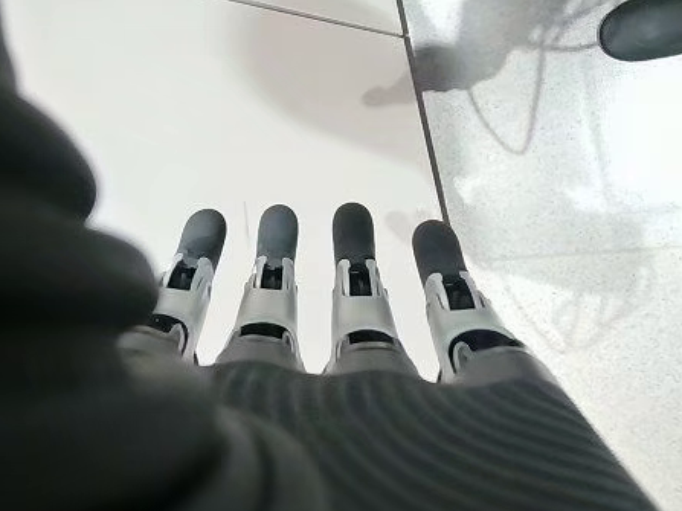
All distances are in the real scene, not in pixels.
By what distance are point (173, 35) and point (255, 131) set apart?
0.235 ft

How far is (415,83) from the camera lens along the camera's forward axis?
48.9 centimetres

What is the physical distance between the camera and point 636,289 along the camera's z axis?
544mm

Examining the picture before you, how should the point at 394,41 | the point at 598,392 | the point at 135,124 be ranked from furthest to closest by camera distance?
the point at 598,392
the point at 394,41
the point at 135,124

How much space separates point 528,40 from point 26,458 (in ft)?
1.932

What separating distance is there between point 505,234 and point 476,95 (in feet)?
0.564

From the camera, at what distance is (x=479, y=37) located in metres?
0.534

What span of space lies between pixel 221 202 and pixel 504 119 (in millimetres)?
421

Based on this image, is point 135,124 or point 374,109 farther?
point 374,109

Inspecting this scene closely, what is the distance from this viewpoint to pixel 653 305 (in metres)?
0.541

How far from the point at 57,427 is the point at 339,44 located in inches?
14.64

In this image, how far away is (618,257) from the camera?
21.32 inches

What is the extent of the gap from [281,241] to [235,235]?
12.3 centimetres

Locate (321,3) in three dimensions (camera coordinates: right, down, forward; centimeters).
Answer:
(-1.5, -19.8, 34.6)

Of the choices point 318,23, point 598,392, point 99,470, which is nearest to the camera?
point 99,470

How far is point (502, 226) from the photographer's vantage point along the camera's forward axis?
0.585m

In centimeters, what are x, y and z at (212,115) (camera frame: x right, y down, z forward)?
(-7.1, -7.9, 24.1)

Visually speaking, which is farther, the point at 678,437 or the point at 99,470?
the point at 678,437

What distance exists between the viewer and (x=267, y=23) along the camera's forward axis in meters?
0.287

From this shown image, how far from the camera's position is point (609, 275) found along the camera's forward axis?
0.551 meters

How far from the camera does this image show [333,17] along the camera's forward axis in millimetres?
358

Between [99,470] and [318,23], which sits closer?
[99,470]

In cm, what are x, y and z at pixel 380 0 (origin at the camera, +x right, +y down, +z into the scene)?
(3.8, -24.8, 43.5)
